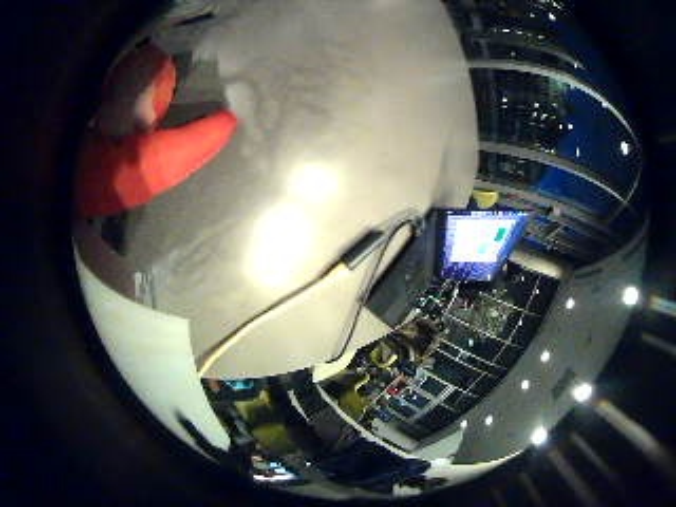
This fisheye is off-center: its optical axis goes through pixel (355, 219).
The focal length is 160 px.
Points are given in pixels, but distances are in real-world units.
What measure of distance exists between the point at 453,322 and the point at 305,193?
18.483 feet

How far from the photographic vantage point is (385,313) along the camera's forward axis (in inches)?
12.17

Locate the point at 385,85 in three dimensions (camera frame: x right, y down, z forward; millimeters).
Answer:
(33, -151, 156)

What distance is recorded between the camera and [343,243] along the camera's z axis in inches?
7.10

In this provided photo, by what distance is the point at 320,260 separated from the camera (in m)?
0.162

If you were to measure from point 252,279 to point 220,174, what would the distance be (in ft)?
0.292

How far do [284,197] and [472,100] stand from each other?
2.377 feet

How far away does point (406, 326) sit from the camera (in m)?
1.063

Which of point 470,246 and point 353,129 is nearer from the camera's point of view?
point 353,129

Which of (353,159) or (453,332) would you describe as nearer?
(353,159)

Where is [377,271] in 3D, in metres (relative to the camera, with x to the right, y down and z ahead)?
(0.032, 0.099, 0.251)

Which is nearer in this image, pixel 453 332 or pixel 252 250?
pixel 252 250

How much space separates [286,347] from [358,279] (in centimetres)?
14.0

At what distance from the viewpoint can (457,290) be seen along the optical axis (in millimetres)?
1237

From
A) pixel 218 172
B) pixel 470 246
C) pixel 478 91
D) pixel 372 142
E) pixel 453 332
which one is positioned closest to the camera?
pixel 218 172

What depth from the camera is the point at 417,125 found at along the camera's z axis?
8.76 inches

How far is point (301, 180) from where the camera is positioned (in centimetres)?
12.5

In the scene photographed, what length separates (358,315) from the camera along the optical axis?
0.233m

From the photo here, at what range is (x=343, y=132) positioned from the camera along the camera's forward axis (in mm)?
139

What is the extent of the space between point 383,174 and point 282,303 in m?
0.187

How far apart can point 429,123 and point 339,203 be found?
23.1 cm

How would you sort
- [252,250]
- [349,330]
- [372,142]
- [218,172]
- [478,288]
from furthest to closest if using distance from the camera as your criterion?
[478,288], [349,330], [372,142], [252,250], [218,172]

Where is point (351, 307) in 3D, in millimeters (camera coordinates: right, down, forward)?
(-10, 157, 233)
